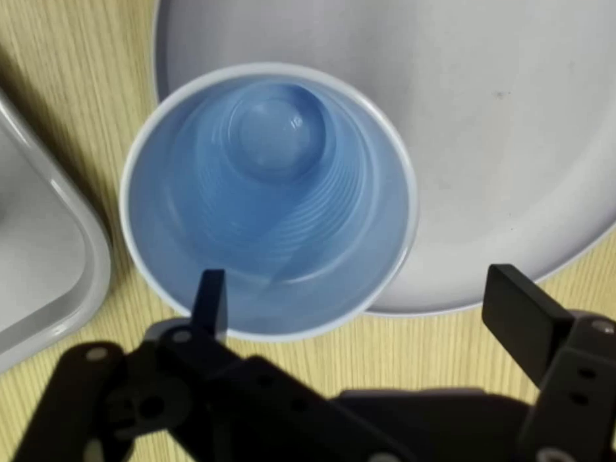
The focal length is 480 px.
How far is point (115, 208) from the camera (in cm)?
28.0
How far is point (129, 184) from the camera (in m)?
0.146
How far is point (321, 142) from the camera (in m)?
0.254
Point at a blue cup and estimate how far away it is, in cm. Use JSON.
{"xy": [268, 183], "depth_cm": 25.8}
